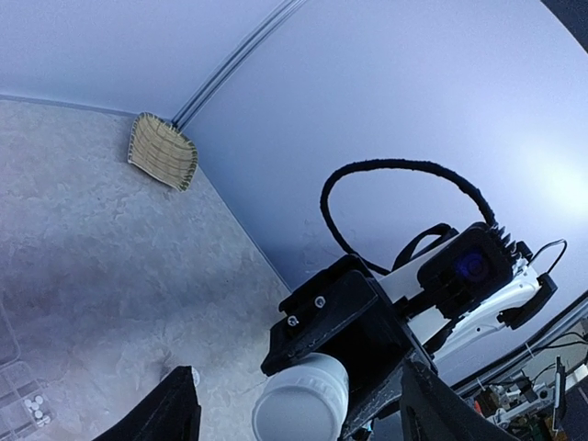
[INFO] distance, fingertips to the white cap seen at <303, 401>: 0.9 centimetres
